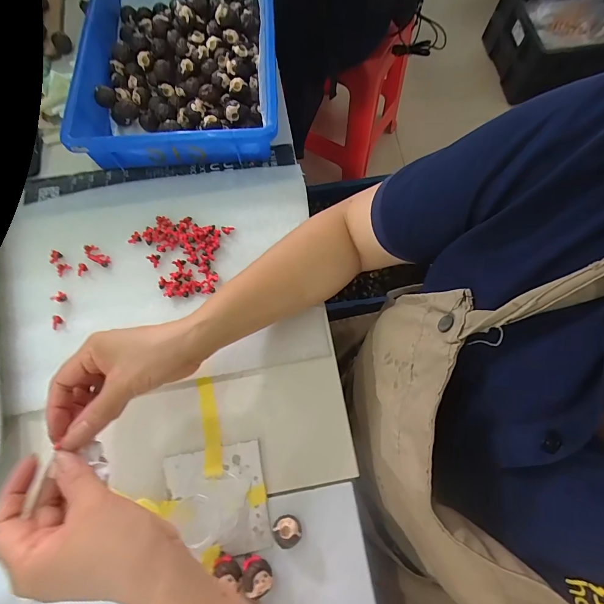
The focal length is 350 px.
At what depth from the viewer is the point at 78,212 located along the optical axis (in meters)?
0.427

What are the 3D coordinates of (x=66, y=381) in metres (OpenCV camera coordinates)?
(-0.185, 0.061, 0.281)

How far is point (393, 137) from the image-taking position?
4.619 ft

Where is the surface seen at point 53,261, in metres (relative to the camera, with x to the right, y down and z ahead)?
(-0.289, -0.049, 0.408)

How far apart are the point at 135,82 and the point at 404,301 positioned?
0.459m

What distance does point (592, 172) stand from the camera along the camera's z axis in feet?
0.553

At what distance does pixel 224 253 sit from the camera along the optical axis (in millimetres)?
408

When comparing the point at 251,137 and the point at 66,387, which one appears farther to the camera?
the point at 251,137

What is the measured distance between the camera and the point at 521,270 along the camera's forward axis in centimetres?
20.0

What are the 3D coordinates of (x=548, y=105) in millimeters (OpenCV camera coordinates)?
(139, -111, 192)

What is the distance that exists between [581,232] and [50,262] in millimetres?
492

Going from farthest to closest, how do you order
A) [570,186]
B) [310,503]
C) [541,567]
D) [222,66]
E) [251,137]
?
[222,66], [251,137], [310,503], [541,567], [570,186]

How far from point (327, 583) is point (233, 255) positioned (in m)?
0.326

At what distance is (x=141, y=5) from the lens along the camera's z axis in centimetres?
50.9

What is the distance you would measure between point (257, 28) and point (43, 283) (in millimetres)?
431

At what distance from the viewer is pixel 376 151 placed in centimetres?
143.3

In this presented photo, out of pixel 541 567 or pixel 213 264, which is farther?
pixel 213 264

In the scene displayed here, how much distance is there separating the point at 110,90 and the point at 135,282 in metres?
0.264

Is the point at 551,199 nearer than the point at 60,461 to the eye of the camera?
Yes

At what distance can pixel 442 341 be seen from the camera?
0.780ft

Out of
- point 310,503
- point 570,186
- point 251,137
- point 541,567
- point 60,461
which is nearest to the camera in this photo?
point 570,186

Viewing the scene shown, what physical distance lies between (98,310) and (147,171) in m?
0.188

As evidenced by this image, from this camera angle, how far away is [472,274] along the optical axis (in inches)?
9.10
